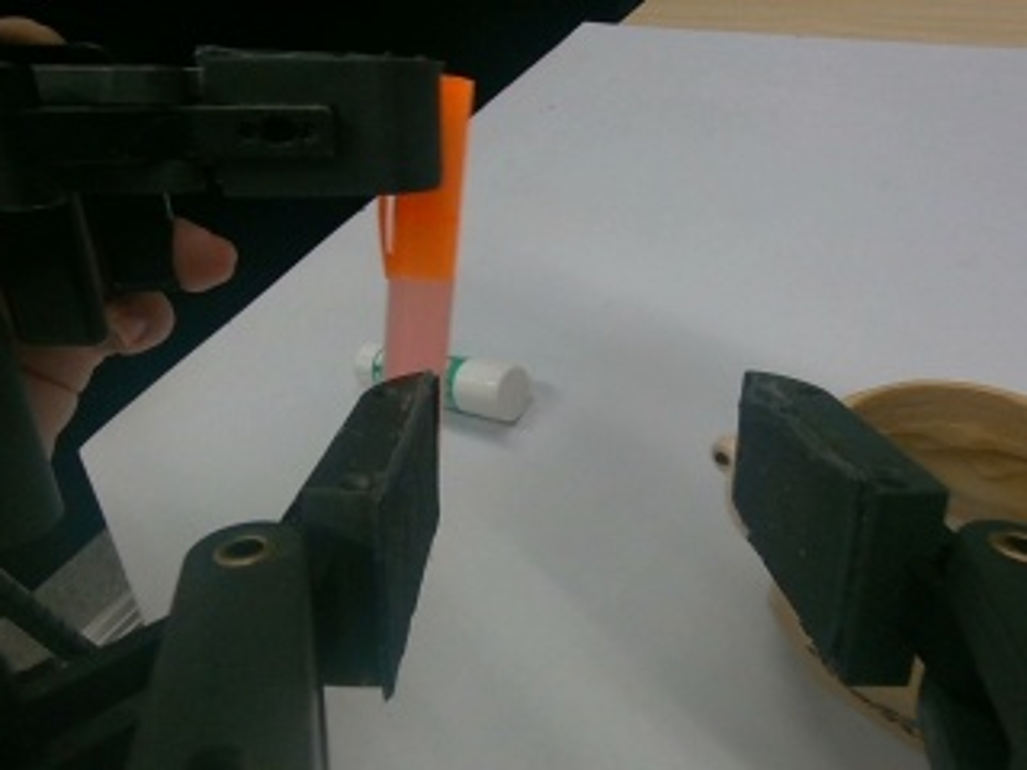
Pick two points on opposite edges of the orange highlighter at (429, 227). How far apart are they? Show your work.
True size ≈ 1.5 cm
Endpoints: (380, 223), (457, 230)
Size in pixels = √((457 − 380)² + (230 − 223)²) = 77 px
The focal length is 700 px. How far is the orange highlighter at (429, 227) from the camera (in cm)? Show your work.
Depth = focal length × true size ÷ size in pixels = 700 × 1.5 ÷ 77 = 13.6 cm
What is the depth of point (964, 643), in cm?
6.5
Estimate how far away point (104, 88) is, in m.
0.106
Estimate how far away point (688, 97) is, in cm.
43.2
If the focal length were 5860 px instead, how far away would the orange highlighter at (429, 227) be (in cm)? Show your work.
Depth = focal length × true size ÷ size in pixels = 5860 × 1.5 ÷ 77 = 114.2 cm
